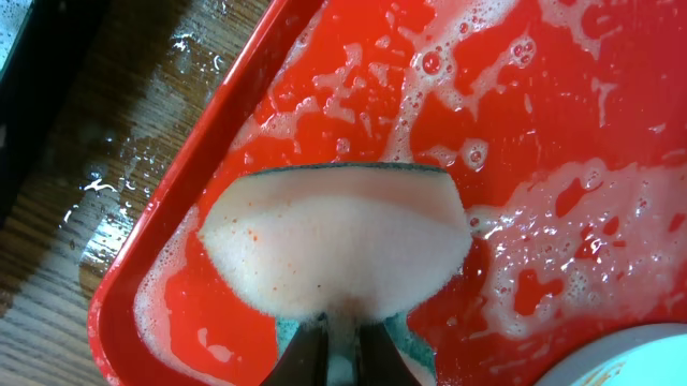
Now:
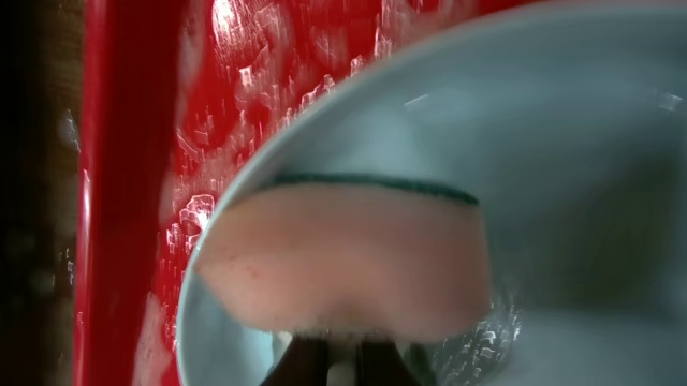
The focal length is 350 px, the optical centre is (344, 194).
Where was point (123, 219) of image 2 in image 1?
[212, 137]
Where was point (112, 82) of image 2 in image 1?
[258, 49]
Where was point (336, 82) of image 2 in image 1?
[375, 95]
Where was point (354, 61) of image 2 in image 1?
[389, 87]
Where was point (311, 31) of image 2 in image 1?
[371, 63]
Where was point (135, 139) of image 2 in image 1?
[246, 88]
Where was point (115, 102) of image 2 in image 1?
[252, 61]
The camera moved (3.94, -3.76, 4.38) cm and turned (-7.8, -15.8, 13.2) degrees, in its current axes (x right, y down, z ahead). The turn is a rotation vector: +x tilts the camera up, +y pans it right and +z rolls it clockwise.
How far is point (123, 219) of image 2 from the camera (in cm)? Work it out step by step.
In image 1: (212, 137)
Lens distortion: small
Without the rotation = (212, 137) rotated by (7.8, 15.8, -13.2) degrees = (297, 112)
Disparity in x = 297 − 123 = 174 px
Pixels from centre = 297 − 344 = -47 px
Depth = (focal length × move right − pixels from centre × move ahead) / disparity = (350 × 3.94 − (-47) × 4.38) / 174 = (1379 − (-205.86)) / 174 = 1584.86 / 174 = 9.1 cm
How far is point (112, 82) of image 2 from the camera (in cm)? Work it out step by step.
In image 1: (258, 49)
Lens distortion: small
Without the rotation = (258, 49) rotated by (7.8, 15.8, -13.2) degrees = (316, 11)
Disparity in x = 316 − 112 = 204 px
Pixels from centre = 316 − 344 = -28 px
Depth = (focal length × move right − pixels from centre × move ahead) / disparity = (350 × 3.94 − (-28) × 4.38) / 204 = (1379 − (-122.64)) / 204 = 1501.64 / 204 = 7.4 cm
